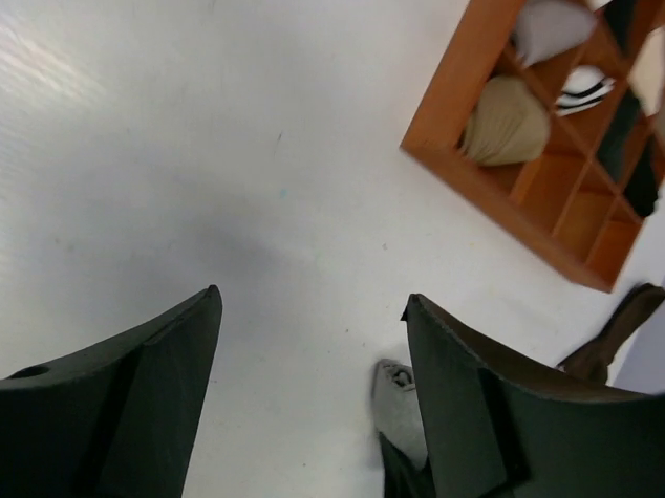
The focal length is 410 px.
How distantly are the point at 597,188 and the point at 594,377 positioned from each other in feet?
1.072

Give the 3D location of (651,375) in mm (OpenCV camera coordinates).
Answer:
(537, 214, 685)

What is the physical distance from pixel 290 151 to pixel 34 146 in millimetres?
141

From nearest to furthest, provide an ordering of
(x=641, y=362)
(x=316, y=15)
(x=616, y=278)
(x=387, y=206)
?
(x=316, y=15) < (x=387, y=206) < (x=616, y=278) < (x=641, y=362)

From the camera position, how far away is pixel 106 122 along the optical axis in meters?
0.214

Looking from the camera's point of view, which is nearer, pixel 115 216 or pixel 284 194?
pixel 115 216

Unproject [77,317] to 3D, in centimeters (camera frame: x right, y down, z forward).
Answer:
(-14.5, 3.9, 23.0)

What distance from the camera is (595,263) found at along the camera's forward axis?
1.637ft

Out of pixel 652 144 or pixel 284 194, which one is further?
pixel 652 144

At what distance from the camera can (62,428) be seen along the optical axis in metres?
0.062

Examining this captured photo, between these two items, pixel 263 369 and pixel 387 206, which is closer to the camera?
pixel 263 369

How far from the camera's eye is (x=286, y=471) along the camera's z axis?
345 mm

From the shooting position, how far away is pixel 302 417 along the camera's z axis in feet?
1.110

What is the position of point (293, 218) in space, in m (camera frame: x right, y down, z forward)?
(-0.027, -0.021, 0.287)

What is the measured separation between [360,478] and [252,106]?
353mm

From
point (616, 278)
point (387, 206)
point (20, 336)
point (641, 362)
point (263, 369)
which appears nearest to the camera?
point (20, 336)

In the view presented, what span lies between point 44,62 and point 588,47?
0.403m

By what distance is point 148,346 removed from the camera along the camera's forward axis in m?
0.092

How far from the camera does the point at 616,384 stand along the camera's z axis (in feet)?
2.332

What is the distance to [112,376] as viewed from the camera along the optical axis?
0.251 feet

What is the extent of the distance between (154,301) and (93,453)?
193 millimetres

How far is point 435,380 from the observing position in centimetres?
11.0

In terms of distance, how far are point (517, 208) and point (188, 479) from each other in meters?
0.332
